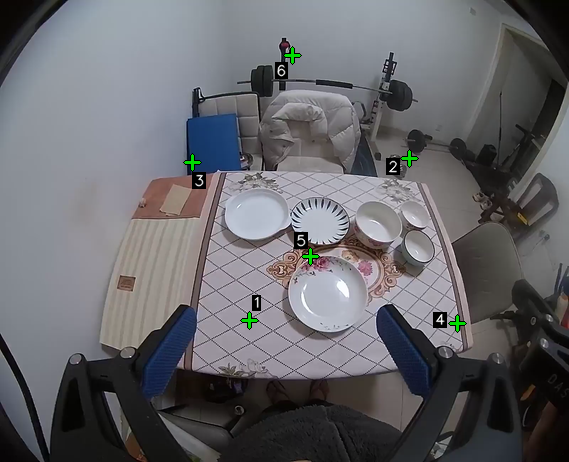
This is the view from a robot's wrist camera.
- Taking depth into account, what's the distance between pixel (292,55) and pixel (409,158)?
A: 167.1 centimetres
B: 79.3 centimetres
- A: 167.1 centimetres
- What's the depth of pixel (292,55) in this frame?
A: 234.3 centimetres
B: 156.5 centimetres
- B: 156.5 centimetres
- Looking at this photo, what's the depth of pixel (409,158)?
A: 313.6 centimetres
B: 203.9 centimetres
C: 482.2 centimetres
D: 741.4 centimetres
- B: 203.9 centimetres
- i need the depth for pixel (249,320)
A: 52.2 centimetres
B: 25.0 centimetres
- A: 52.2 centimetres
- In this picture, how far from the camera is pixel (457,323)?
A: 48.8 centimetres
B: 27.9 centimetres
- A: 48.8 centimetres
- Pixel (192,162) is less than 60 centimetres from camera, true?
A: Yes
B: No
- B: No
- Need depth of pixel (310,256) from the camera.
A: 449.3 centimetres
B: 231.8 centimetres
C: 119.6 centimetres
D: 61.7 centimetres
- D: 61.7 centimetres
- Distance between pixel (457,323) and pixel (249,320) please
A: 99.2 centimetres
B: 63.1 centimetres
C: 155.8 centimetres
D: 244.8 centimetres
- B: 63.1 centimetres
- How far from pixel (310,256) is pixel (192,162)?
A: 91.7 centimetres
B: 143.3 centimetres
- A: 91.7 centimetres
